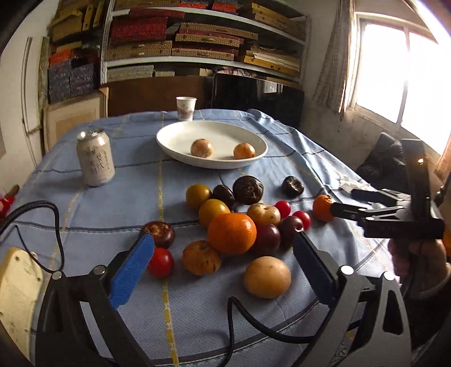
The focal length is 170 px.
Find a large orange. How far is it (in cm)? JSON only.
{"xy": [232, 233], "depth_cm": 15.1}
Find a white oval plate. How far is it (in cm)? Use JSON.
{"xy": [180, 133], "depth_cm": 43.0}
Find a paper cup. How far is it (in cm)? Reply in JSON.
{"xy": [185, 109], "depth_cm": 55.5}
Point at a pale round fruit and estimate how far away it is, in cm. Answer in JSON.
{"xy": [267, 277], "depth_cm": 13.5}
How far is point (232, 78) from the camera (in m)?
1.211
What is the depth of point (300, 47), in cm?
129.7
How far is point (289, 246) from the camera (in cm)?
19.1
